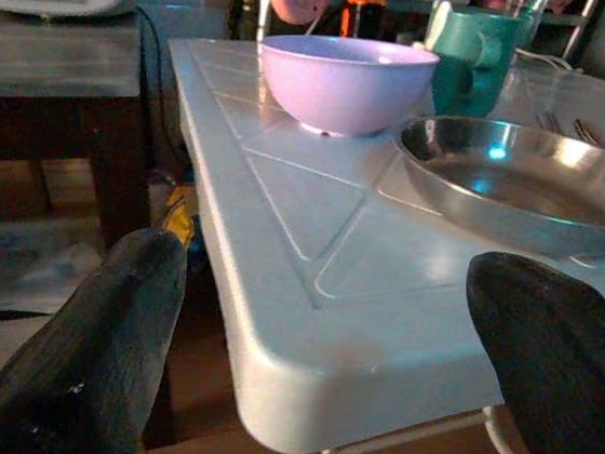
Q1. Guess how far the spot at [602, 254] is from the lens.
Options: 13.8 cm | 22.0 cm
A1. 22.0 cm

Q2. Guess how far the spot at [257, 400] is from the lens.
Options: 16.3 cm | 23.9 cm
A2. 16.3 cm

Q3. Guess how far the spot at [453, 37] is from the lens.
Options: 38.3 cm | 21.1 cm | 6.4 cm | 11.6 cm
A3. 38.3 cm

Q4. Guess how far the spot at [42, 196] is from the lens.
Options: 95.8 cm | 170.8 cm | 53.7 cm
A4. 95.8 cm

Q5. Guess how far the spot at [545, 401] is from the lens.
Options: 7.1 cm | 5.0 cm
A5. 7.1 cm

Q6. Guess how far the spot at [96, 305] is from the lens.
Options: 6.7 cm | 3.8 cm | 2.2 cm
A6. 6.7 cm

